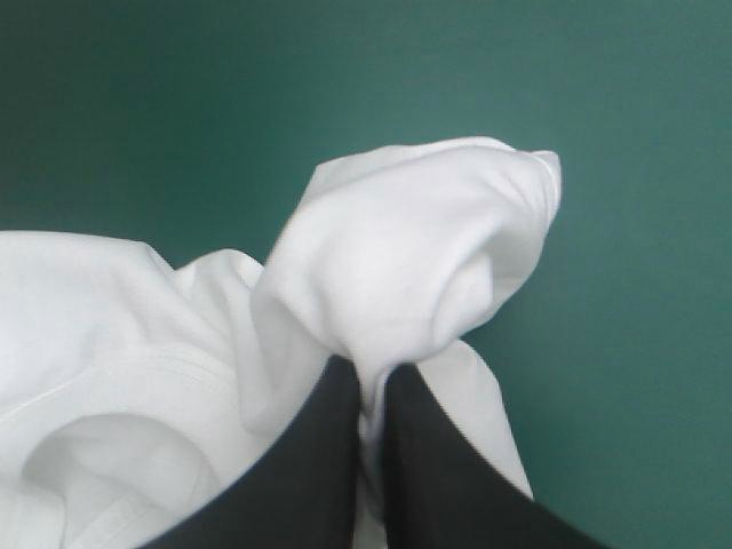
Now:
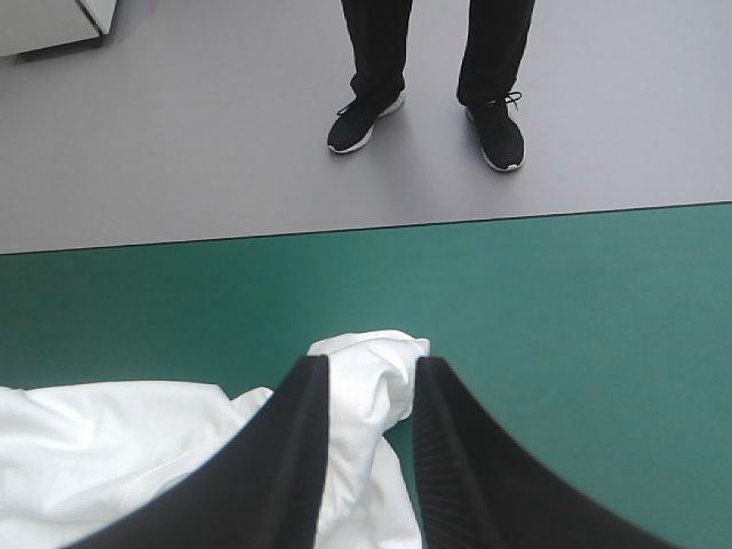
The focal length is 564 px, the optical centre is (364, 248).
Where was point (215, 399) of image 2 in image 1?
[141, 270]
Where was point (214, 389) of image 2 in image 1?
[139, 250]
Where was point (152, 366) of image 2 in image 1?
[29, 203]
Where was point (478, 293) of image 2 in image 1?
[642, 66]
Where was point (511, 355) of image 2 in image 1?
[709, 188]
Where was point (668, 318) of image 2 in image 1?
out of view
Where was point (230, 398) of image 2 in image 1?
[172, 268]
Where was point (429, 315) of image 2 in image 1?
[542, 110]
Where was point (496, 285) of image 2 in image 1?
[680, 50]
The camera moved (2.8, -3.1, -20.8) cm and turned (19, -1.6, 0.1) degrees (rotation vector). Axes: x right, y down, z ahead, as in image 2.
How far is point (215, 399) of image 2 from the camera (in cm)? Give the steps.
Match in image 1: (141, 270)
Lens distortion: small
Without the rotation = (141, 270) rotated by (-19, 1.6, -0.1) degrees = (144, 466)
Parallax in x = 144 − 215 = -71 px
Pixels from centre = 144 − 364 = -220 px
Depth = (focal length × move right − pixels from centre × move ahead) / parallax = (564 × 2.8 − (-220) × (-20.8)) / (-71) = (1579.2 − 4576) / (-71) = -2996.8 / (-71) = 42.2 cm
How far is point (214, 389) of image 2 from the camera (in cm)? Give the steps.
Match in image 1: (139, 250)
Lens distortion: small
Without the rotation = (139, 250) rotated by (-19, 1.6, -0.1) degrees = (145, 444)
Parallax in x = 145 − 214 = -69 px
Pixels from centre = 145 − 364 = -219 px
Depth = (focal length × move right − pixels from centre × move ahead) / parallax = (564 × 2.8 − (-219) × (-20.8)) / (-69) = (1579.2 − 4555.2) / (-69) = -2976 / (-69) = 43.1 cm
